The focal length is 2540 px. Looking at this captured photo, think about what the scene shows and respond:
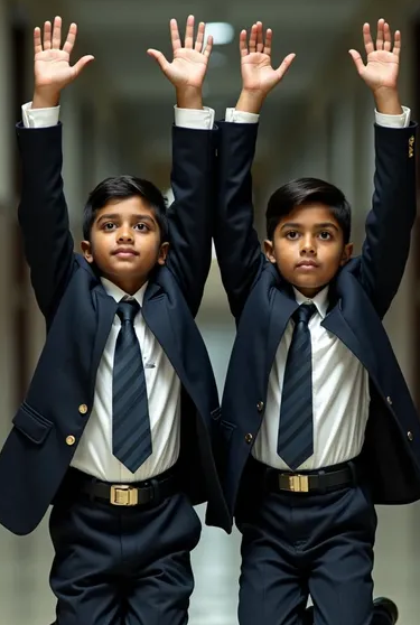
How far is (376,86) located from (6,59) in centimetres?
761

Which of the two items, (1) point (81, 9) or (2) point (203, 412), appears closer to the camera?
(2) point (203, 412)

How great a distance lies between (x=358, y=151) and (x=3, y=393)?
788 cm

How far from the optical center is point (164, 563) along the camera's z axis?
18.6 feet

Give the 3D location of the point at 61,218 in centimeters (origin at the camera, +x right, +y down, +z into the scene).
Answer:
(-33, -20, 555)

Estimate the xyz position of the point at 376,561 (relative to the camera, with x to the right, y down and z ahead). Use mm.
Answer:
(566, 845, 8614)

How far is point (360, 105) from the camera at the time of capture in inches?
775

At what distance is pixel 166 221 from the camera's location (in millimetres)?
5802

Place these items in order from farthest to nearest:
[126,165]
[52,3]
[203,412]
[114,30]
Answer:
[126,165] > [114,30] > [52,3] > [203,412]

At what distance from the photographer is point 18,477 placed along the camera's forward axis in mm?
5588

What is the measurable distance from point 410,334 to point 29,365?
234 centimetres

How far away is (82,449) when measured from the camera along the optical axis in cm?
561

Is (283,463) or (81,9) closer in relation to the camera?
(283,463)

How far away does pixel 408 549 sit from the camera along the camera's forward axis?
356 inches

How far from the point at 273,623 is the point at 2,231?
272 inches

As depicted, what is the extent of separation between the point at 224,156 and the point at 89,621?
1073 millimetres

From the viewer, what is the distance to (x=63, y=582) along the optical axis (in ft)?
18.6

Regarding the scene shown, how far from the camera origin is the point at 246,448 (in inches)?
220

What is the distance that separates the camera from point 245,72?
18.7 feet

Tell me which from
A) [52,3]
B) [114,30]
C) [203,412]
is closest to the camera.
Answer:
[203,412]

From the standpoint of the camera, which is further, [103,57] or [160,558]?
[103,57]

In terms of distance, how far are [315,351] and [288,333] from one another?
92 millimetres

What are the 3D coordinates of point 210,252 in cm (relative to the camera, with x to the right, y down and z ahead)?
(0, -14, 577)
